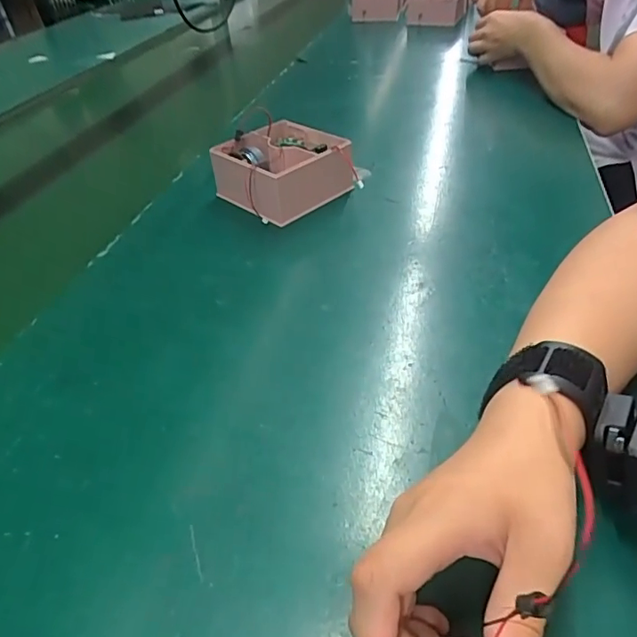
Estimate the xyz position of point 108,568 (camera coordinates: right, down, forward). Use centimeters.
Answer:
(-9.9, 11.8, 23.9)

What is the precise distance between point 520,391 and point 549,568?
3.20 inches

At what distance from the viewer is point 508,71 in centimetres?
76.2

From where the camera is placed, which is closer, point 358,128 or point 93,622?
point 93,622

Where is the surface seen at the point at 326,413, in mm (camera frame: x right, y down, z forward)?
(5, 57, 305)

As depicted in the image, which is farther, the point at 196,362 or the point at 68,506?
the point at 196,362

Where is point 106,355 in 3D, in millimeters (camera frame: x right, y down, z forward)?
(-147, 26, 351)

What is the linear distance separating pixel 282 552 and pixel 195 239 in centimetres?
29.5

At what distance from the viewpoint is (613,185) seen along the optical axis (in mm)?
771

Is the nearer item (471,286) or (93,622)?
(93,622)

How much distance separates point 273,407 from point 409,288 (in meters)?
0.147

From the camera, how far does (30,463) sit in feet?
0.940

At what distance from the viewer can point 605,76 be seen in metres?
0.577

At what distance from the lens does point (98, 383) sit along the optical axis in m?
0.330

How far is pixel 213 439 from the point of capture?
0.292m

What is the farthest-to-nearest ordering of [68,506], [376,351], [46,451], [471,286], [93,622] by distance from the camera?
[471,286]
[376,351]
[46,451]
[68,506]
[93,622]

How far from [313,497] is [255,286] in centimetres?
18.9

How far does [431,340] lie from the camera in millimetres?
346

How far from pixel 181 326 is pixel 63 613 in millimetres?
193

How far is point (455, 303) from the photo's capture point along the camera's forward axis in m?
0.373

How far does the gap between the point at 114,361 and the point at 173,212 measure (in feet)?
0.685

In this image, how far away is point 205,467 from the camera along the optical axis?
27.6cm

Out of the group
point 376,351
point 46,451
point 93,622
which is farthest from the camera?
point 376,351
